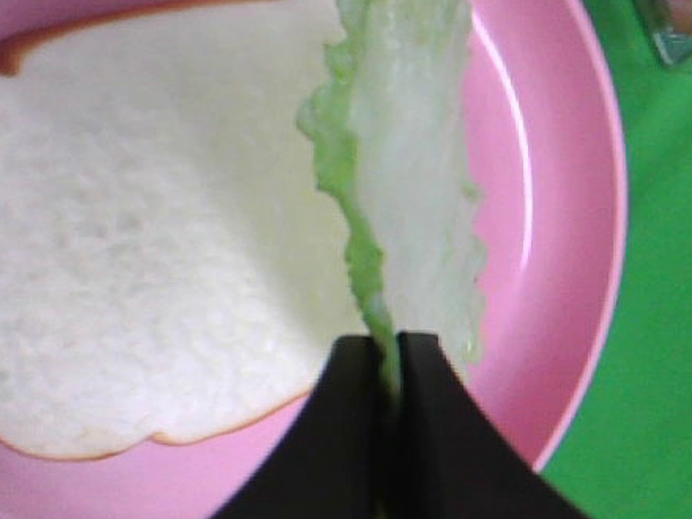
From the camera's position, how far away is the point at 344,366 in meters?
0.106

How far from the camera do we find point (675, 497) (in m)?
0.300

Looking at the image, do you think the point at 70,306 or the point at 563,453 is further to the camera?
the point at 563,453

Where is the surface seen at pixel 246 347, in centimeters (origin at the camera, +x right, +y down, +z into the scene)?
(-2.4, 2.1, 19.0)

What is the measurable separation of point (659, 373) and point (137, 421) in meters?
0.188

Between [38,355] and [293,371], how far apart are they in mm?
58

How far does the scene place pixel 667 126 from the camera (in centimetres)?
26.1

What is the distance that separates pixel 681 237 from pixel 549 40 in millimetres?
108

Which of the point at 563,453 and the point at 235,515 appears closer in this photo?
the point at 235,515

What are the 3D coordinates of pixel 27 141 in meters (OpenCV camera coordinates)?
(-0.065, -0.025, 0.163)

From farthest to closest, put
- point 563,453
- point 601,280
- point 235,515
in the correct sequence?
point 563,453 → point 601,280 → point 235,515

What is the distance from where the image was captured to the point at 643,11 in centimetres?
24.5

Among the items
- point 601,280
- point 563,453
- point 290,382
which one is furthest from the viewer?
point 563,453

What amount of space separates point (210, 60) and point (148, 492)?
0.112m

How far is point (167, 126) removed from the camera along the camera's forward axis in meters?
0.171

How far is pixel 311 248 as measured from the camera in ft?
0.618

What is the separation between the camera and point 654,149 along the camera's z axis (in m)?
0.261

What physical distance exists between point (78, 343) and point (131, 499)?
0.052 m

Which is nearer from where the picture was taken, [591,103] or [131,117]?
[131,117]

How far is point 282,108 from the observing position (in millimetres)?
178

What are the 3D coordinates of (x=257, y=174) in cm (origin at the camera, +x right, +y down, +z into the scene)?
(-2.0, -2.0, 18.0)

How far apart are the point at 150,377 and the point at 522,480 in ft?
0.396

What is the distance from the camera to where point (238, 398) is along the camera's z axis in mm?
193
